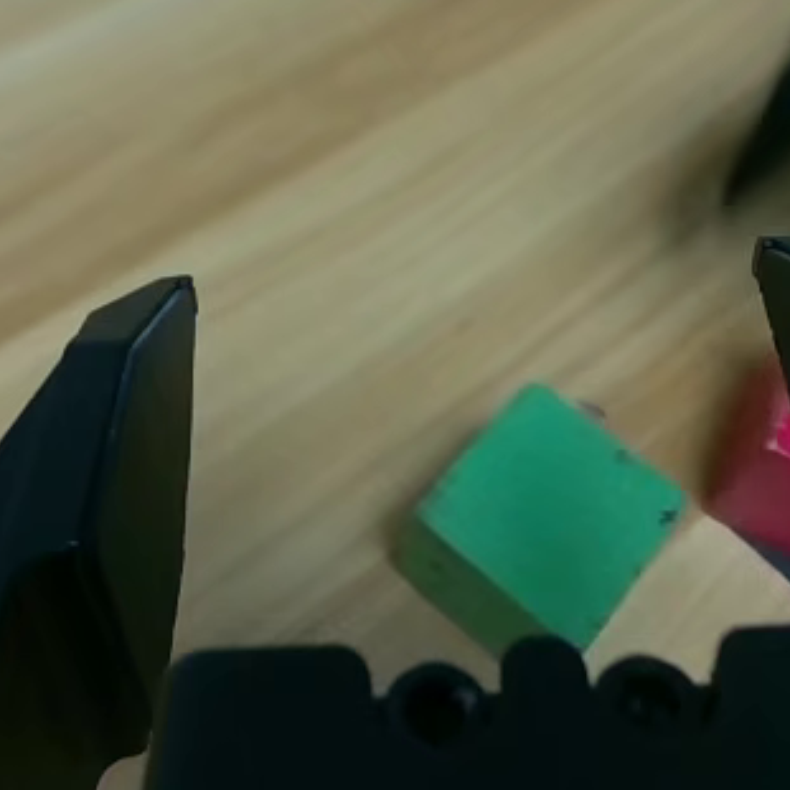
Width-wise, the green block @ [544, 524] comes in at 39 mm.
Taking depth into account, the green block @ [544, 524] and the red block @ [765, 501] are 61 mm apart.
